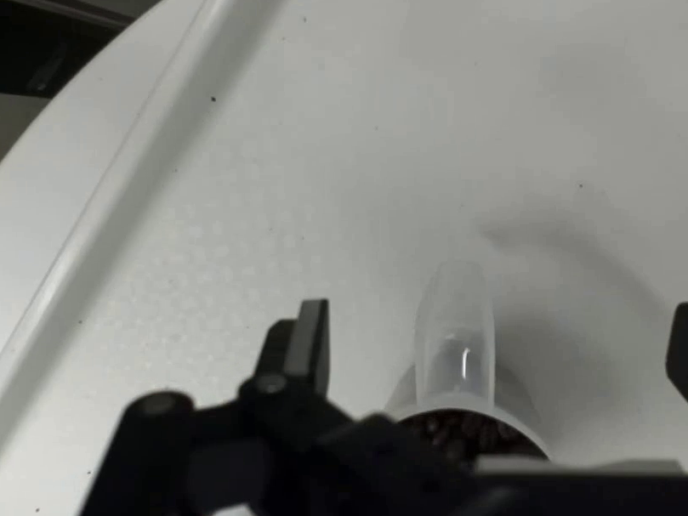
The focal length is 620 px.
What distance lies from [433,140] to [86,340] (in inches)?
8.20

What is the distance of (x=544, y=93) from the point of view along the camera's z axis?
0.898 feet

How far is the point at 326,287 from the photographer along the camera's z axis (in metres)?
0.308

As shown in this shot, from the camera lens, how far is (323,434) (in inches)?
3.89

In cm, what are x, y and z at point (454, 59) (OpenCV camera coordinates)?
(5.0, -9.0, 27.9)

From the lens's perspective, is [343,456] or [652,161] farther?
[652,161]

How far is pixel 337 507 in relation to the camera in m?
0.097

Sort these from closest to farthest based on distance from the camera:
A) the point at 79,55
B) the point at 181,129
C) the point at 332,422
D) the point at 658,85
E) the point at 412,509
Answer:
the point at 412,509 < the point at 332,422 < the point at 658,85 < the point at 181,129 < the point at 79,55

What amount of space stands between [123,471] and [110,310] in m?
0.251

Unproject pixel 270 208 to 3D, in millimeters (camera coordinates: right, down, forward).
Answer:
(-35, -24, 306)

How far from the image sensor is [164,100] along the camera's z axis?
0.281 meters

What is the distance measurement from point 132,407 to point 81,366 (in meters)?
0.253

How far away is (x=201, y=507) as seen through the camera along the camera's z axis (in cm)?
11.4

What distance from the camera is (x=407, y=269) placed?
11.78 inches

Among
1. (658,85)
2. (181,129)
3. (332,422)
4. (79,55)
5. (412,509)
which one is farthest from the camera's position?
(79,55)

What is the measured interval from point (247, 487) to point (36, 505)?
305mm

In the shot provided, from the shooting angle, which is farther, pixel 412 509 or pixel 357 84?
pixel 357 84

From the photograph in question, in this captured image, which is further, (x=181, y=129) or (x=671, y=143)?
(x=181, y=129)

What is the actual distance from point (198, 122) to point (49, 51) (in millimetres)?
387

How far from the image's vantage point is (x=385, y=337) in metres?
0.307

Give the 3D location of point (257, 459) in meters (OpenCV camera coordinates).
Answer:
(-0.016, 0.037, 0.117)

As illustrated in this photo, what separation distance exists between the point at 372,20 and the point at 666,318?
192 millimetres

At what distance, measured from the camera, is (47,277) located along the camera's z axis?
30.7cm
